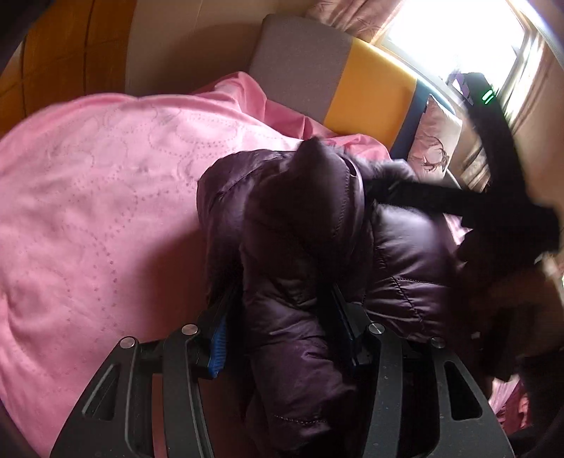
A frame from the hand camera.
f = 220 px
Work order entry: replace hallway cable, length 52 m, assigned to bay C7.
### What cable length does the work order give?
52 m

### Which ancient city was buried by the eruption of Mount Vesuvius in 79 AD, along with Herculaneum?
Pompeii

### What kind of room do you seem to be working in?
A bedroom

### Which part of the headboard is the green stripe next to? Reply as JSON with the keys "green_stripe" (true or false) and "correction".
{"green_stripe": false, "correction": "The wide bright stripe is yellow, between a grey-brown section and a dark blue one."}

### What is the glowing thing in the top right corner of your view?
A bright window

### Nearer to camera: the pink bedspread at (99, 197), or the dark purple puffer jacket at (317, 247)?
the dark purple puffer jacket

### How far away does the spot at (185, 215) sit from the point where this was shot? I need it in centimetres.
~20.9 cm

